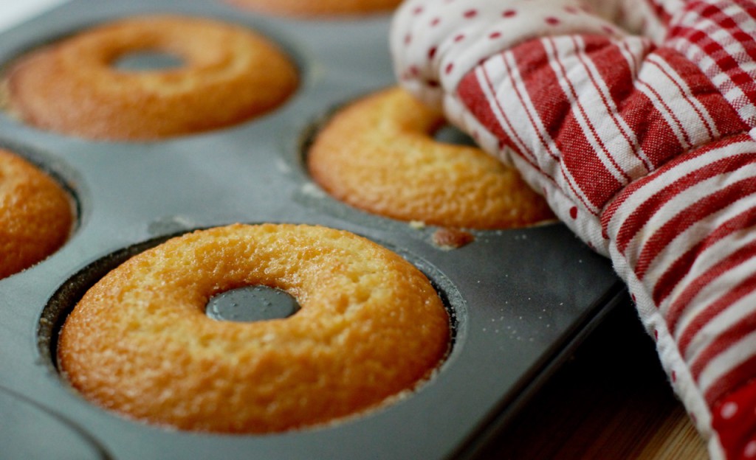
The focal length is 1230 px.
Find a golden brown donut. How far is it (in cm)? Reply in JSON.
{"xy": [255, 360], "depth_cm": 24.5}
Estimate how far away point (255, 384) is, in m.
0.244
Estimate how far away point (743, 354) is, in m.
0.237
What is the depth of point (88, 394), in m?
0.250
